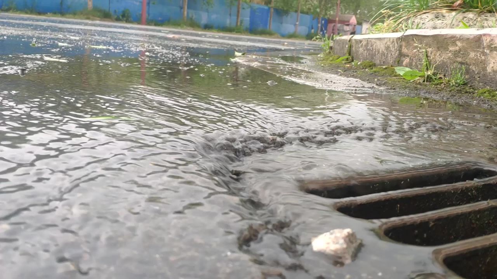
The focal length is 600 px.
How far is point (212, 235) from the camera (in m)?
1.057
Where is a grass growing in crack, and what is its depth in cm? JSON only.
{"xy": [422, 74], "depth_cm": 219.0}
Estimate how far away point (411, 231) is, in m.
1.103
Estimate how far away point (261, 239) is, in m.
1.061
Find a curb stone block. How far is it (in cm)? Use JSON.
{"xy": [443, 49], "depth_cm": 210.6}
